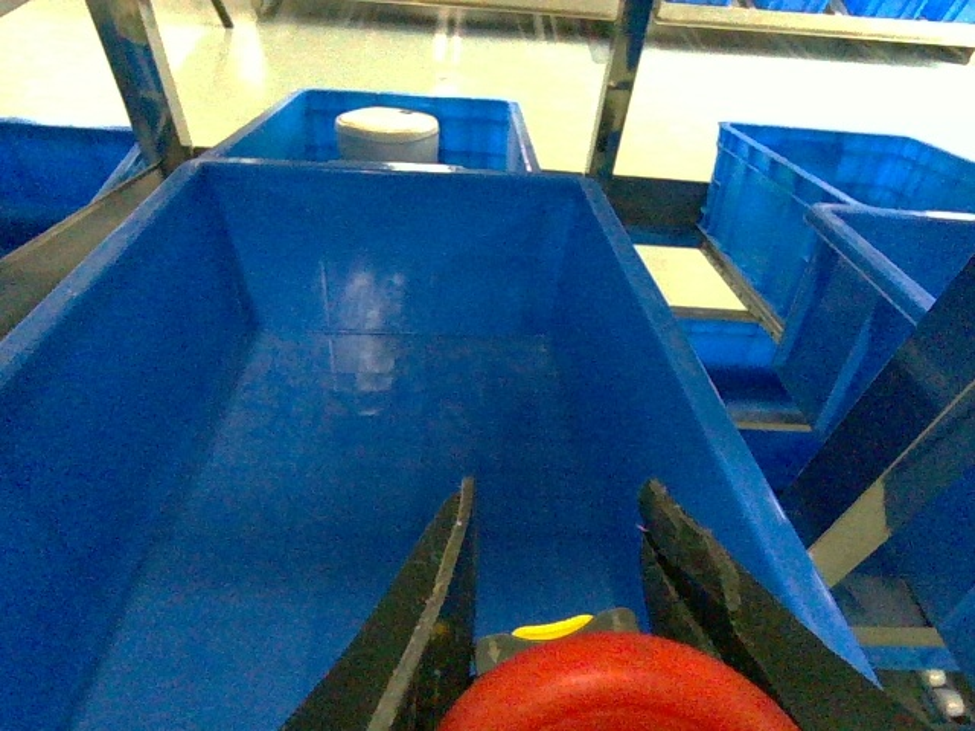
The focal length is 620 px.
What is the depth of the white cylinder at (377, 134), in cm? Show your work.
True span ≈ 13.7 cm
Edges: (336, 132), (437, 137)
Span in pixels = √((437 - 336)² + (137 - 132)²) = 101 px
Distance = focal length × true span / span in pixels = 620 × 13.7 / 101 = 84.1 cm
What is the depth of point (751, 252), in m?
0.830
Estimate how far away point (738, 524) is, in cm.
25.5
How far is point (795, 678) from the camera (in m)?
0.062
